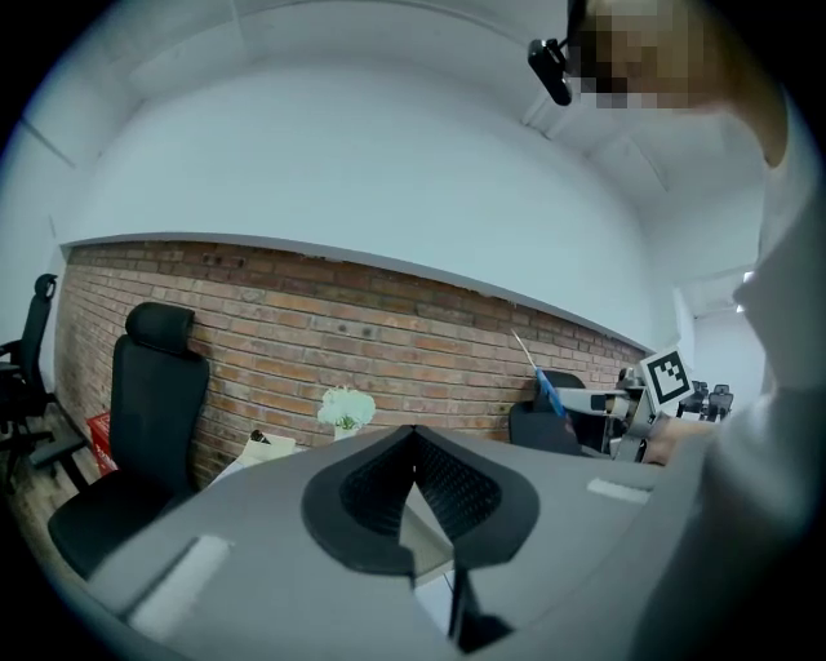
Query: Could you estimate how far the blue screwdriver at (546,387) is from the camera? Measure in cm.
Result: about 23.6 cm
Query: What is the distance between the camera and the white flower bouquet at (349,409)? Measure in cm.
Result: about 41.0 cm
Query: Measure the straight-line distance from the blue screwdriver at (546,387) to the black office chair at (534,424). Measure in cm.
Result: about 62.5 cm
